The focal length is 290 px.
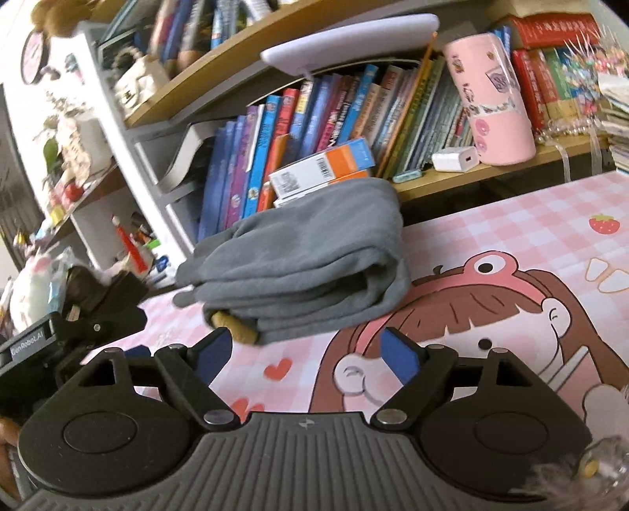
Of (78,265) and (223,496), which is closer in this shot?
(223,496)

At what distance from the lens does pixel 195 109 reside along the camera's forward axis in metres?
0.483

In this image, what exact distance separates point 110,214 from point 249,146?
607mm

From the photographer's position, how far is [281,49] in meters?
0.269

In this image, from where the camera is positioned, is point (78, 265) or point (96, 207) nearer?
point (78, 265)

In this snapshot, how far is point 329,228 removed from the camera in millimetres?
254

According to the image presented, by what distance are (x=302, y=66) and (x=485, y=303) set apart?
347 millimetres

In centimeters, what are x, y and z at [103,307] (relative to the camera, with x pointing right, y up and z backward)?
(-43.1, -9.9, -52.0)

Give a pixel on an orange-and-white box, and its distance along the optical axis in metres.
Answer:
(322, 165), 0.380 metres

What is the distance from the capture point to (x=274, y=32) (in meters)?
0.314

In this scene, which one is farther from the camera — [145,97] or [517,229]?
[145,97]

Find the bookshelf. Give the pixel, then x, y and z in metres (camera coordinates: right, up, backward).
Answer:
(452, 183), at (0.188, 0.098, -0.328)

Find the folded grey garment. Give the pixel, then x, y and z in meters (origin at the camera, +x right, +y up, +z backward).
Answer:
(299, 267), at (-0.003, -0.005, -0.218)

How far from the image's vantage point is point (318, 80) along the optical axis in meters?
0.374

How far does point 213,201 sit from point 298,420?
515mm

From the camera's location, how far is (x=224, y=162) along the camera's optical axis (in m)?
0.481

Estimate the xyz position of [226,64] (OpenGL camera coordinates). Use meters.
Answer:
(-0.119, 0.304, -0.368)

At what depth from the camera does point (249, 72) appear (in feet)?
1.395

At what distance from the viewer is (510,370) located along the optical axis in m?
0.068

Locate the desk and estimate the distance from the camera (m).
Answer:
[511, 236], 0.230 m

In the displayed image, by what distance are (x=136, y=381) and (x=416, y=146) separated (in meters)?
0.421
